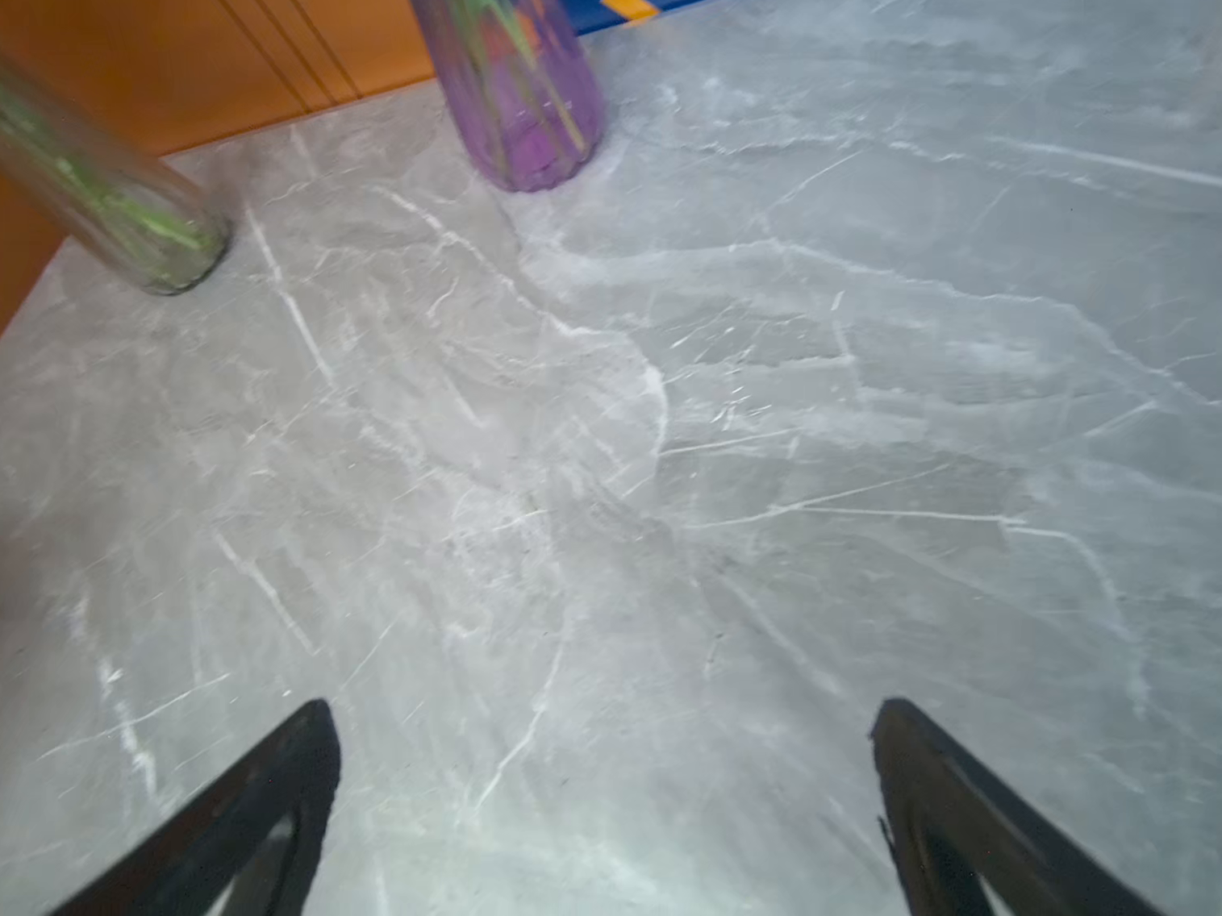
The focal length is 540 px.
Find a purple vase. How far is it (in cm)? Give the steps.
Location: (523, 97)
Edge pixels: (439, 79), (573, 31)
Size in the image = √((573 − 439)² + (79 − 31)²) = 142 px
Actual size ≈ 9.3 cm
Distance = focal length × actual size ÷ size in the image = 540 × 9.3 ÷ 142 = 35.4 cm
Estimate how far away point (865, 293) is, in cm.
28.8
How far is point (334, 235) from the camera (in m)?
0.467
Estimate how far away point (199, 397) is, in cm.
42.6
